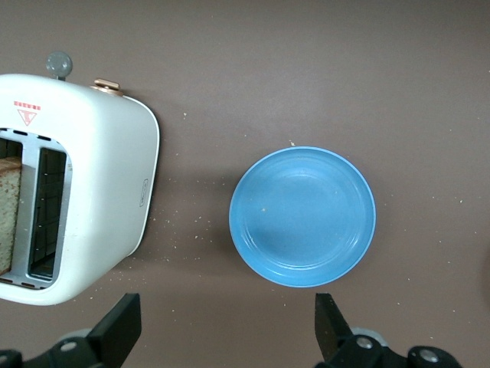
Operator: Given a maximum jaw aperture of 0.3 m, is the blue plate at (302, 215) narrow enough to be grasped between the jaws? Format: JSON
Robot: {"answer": true}
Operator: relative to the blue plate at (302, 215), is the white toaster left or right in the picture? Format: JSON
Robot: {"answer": "left"}
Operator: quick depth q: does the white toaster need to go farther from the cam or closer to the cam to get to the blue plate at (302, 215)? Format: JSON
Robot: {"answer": "farther"}
